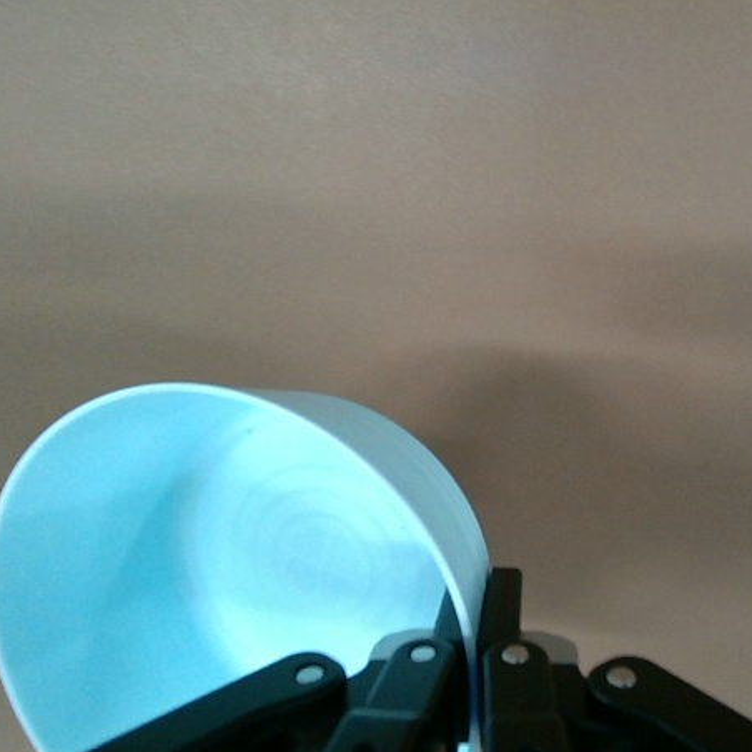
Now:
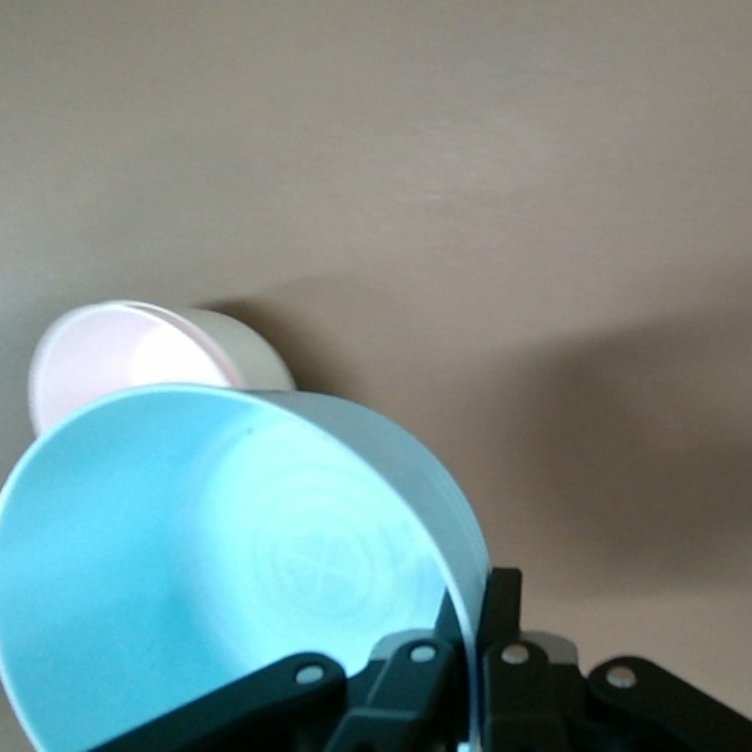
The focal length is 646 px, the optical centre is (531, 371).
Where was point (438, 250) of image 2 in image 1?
out of view
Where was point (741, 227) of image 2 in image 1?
out of view
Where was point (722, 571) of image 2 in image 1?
out of view
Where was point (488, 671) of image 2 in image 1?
on the gripper
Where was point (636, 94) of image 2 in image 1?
out of view
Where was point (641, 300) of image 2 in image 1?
out of view
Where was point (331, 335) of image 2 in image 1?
out of view
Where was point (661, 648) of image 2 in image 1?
out of view
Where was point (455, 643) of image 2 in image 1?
on the gripper
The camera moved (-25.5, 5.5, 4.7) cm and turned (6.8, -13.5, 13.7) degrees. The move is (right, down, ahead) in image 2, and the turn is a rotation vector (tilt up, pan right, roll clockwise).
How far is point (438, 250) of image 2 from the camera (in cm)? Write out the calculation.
Match in image 1: out of view, so can't triangulate
Depth by eye ≈ 28.5 cm
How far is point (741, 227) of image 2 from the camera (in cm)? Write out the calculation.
Match in image 1: out of view, so can't triangulate
Depth by eye ≈ 25.0 cm
